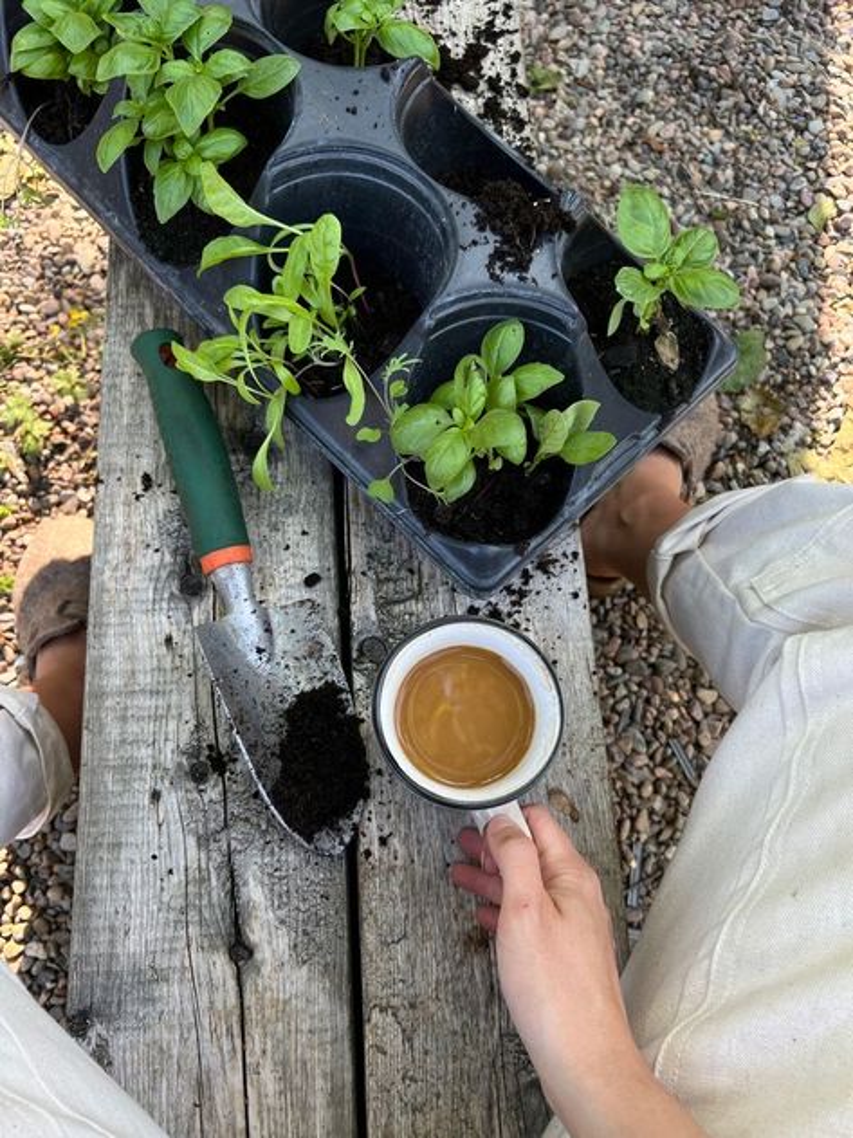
**Question:** Need depth of the garden trowel from the camera.
**Answer:** Approx. 752 mm.

**Question:** Need depth of the white enamel mug from the camera.
**Answer:** Approx. 707 mm.

**Question:** Need depth of the spot at pixel x=675, y=401 from the camera.
**Answer:** Approx. 750 mm.

